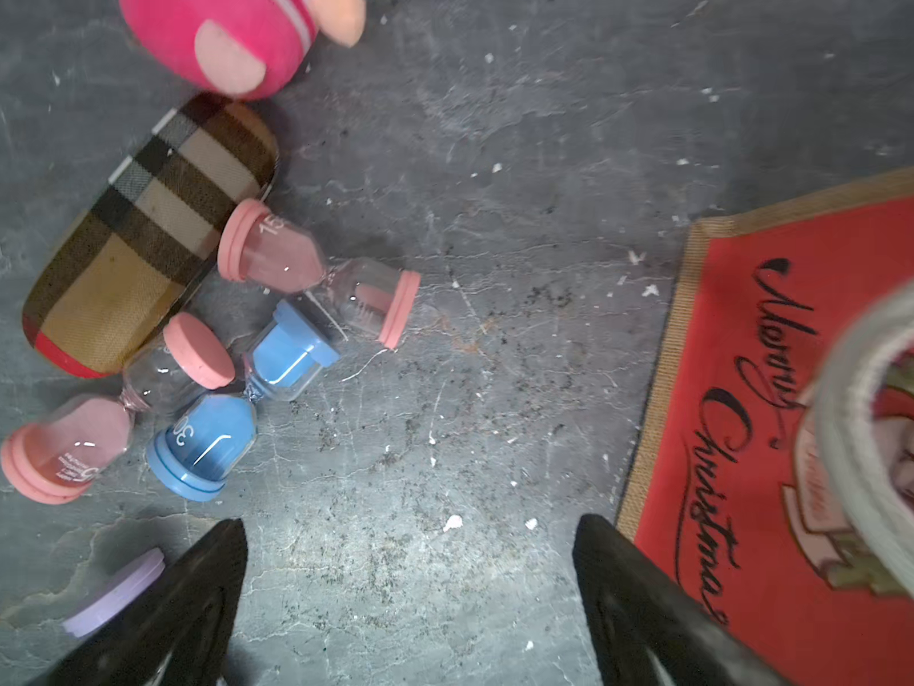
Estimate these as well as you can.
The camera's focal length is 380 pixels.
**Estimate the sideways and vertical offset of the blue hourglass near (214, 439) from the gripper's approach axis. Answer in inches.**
Left: 4.1 inches, down: 2.0 inches

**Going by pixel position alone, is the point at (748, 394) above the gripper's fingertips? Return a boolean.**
True

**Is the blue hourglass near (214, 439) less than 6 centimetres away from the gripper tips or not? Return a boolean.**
False

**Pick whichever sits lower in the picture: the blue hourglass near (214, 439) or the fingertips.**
The fingertips

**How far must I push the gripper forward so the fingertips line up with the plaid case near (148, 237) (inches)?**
5.2 inches

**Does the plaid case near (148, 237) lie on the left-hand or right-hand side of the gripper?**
Left

